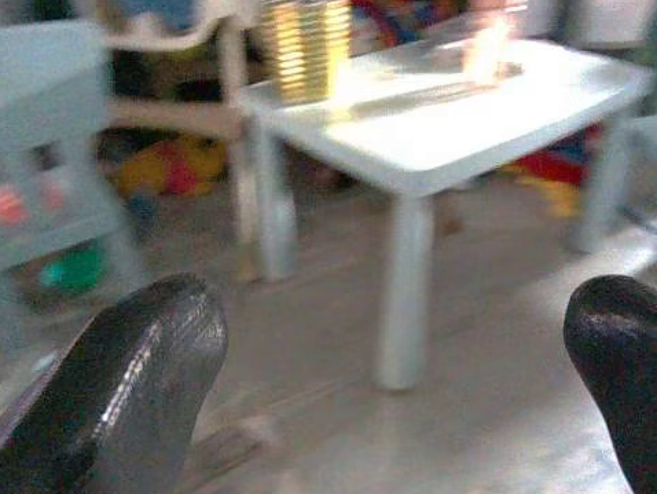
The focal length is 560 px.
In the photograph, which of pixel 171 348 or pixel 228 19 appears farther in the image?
pixel 228 19

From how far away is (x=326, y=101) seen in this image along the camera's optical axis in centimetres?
104.7

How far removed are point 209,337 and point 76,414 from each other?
0.04 metres

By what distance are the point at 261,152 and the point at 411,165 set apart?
39.7 centimetres

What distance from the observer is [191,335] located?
0.09 metres

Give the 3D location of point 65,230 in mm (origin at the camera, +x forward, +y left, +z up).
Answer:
(1060, 482, 29)

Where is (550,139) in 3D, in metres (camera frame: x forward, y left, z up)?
(0.956, -0.385, 0.186)

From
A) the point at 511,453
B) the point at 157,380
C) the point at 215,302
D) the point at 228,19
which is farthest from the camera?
the point at 228,19

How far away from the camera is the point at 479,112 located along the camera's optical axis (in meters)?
0.98

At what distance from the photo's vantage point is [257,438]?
97.5cm

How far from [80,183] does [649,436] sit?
1089 mm

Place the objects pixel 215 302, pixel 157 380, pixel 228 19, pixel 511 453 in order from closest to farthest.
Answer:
pixel 157 380
pixel 215 302
pixel 511 453
pixel 228 19

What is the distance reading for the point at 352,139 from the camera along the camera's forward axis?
0.91 meters

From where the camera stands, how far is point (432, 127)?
0.94 meters

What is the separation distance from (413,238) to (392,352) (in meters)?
0.23

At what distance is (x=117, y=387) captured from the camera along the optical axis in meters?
0.07

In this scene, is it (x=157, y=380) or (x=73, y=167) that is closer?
(x=157, y=380)

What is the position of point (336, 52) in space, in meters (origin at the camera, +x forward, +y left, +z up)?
(1.034, -0.015, 0.351)

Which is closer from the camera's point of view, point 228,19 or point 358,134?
point 358,134

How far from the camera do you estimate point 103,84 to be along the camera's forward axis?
0.97 metres

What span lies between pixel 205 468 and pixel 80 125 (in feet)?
2.02

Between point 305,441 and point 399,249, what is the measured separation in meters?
0.37

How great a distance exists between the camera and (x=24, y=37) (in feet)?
2.94
